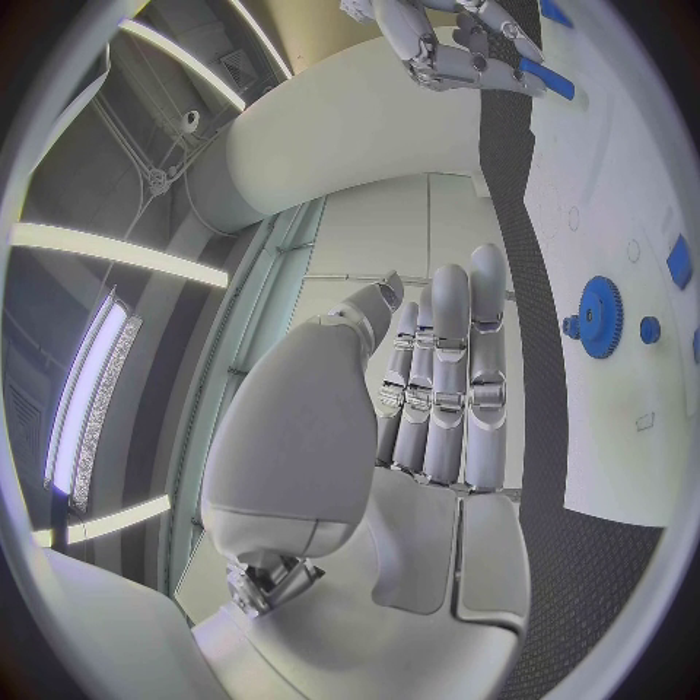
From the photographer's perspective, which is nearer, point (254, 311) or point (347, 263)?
point (347, 263)

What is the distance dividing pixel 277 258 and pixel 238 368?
0.918 meters

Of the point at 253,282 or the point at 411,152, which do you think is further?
the point at 253,282

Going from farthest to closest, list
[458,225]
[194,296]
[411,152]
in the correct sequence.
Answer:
[194,296]
[458,225]
[411,152]

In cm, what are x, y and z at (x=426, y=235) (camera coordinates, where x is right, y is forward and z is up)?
(46.9, 113.8, 60.1)

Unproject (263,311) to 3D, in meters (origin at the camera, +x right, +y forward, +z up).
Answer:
(-0.812, 1.678, 0.301)

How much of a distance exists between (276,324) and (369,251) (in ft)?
2.916

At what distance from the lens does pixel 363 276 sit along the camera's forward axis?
1208mm

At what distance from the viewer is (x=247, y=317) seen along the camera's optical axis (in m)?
1.710

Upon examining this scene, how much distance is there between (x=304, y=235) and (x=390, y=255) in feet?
3.225

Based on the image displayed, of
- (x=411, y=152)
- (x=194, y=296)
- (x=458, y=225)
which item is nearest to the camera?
(x=411, y=152)

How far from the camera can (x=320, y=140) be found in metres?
0.840

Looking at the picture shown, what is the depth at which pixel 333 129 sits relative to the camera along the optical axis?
0.776 m

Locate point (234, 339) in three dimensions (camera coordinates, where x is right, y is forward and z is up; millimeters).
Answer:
(-1099, 1646, 102)

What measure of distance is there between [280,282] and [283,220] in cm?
57.7

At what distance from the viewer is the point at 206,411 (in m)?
1.516

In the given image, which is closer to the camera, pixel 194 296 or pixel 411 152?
pixel 411 152

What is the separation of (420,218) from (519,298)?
1110 millimetres

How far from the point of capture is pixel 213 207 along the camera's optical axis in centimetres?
130.4

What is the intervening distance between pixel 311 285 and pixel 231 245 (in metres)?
1.056

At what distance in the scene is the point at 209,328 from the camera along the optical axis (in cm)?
142.5

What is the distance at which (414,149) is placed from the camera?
0.771 m

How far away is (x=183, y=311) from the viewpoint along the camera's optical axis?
1.428 metres
